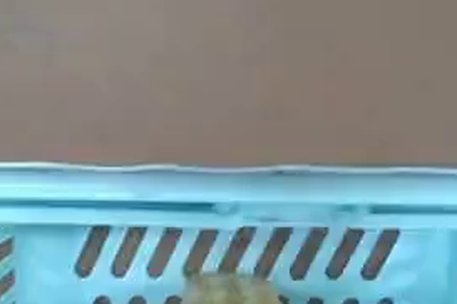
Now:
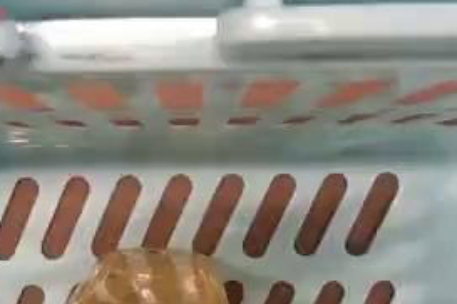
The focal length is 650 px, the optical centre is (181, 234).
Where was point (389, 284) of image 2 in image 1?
[390, 301]
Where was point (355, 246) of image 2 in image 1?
[368, 274]
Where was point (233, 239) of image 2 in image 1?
[282, 268]
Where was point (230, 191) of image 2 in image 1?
[280, 236]
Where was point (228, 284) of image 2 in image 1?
[280, 300]
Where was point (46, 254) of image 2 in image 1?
[149, 275]
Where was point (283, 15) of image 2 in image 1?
[371, 218]
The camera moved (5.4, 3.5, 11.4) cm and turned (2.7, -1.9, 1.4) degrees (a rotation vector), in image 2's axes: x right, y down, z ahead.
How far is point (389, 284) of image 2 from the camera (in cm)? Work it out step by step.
Same point in image 1: (390, 301)
Lens distortion: small
Corrected for the turn = (390, 301) rotated by (-2.7, 1.9, -1.4) degrees = (417, 328)
Parallax in y = 328 - 284 = 44 px
Pixels from centre = 328 - 234 = 94 px
Depth = (focal length * move down - pixels from centre * move ahead) / parallax = (650 * 3.5 - 94 * 11.4) / 44 = (2275 - 1071.6) / 44 = 1203.4 / 44 = 27.4 cm
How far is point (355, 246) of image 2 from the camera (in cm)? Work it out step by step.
Same point in image 1: (368, 274)
Lens distortion: small
Corrected for the turn = (368, 274) rotated by (-2.7, 1.9, -1.4) degrees = (394, 301)
Parallax in y = 301 - 246 = 55 px
Pixels from centre = 301 - 234 = 67 px
Depth = (focal length * move down - pixels from centre * move ahead) / parallax = (650 * 3.5 - 67 * 11.4) / 55 = (2275 - 763.8) / 55 = 1511.2 / 55 = 27.5 cm
